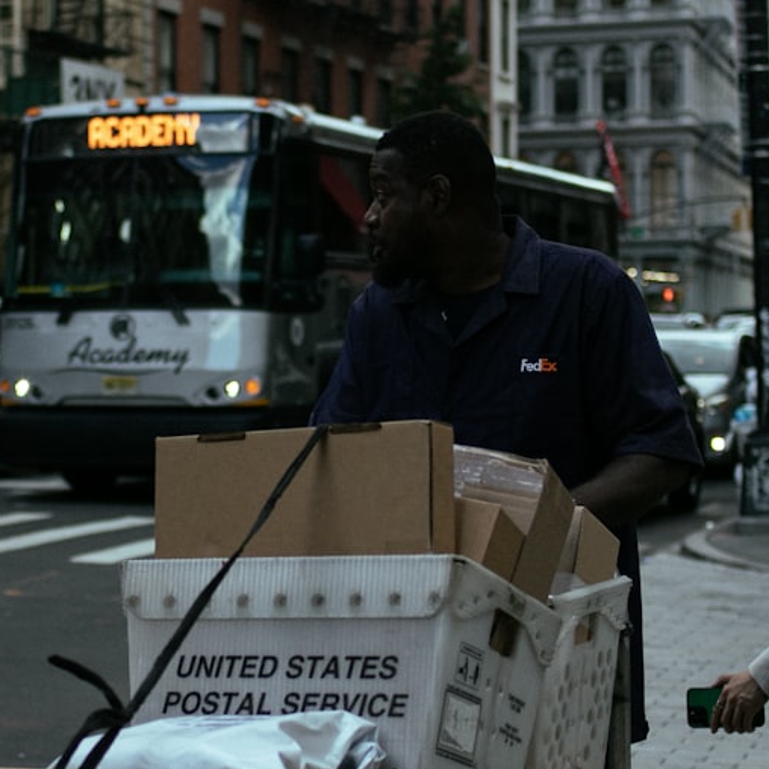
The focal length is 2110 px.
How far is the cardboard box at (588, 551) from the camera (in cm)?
336.9
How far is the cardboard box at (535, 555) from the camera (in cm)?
303.7
